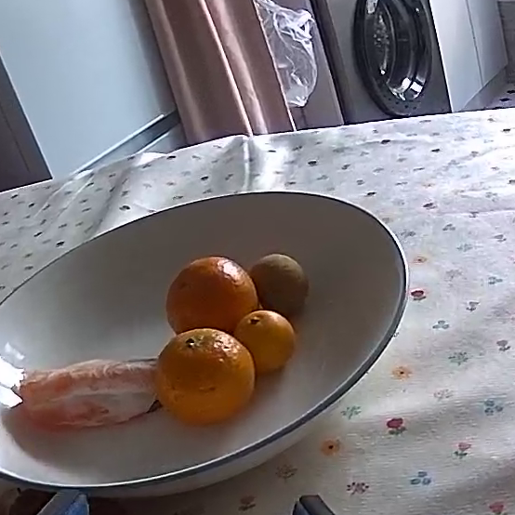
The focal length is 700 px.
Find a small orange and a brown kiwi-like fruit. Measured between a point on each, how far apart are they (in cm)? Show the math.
Small orange: at (206, 371), depth ≈ 26.0 cm
Brown kiwi-like fruit: at (279, 279), depth ≈ 30.9 cm
Difference across the image ≈ 5.2 cm
Depth difference = 30.9 - 26.0 = 4.9 cm
Distance = sqrt(difference across the image^2 + depth difference^2) = sqrt(5.2^2 + 4.9^2) = 7.1 cm
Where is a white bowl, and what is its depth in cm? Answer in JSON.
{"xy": [99, 300], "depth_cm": 36.6}
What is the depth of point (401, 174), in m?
0.421
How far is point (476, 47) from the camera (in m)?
2.202
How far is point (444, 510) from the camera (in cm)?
21.3
